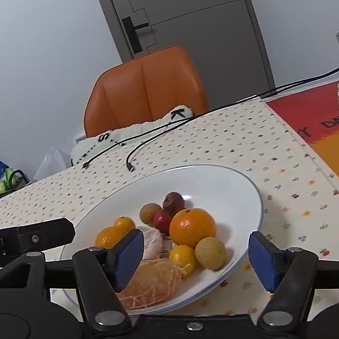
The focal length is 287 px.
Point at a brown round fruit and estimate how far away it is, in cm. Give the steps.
Location: (210, 252)
Edge pixels: (198, 262), (224, 245)
Size in pixels = √((224 - 198)² + (262 - 245)²) = 31 px
True size ≈ 2.5 cm
Depth = focal length × true size / size in pixels = 287 × 2.5 / 31 = 23.1 cm
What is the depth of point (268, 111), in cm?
50.5
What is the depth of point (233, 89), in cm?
181.4
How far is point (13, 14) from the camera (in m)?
1.377
